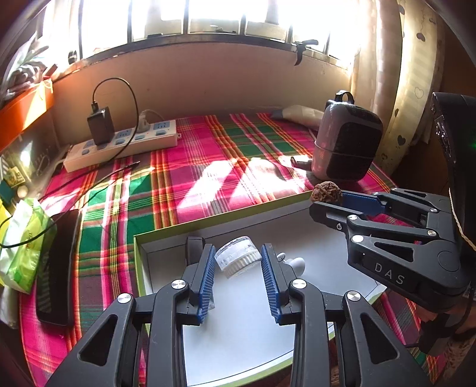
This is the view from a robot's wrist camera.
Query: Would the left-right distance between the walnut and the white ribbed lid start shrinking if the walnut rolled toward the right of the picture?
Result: no
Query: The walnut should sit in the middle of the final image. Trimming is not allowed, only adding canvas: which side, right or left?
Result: right
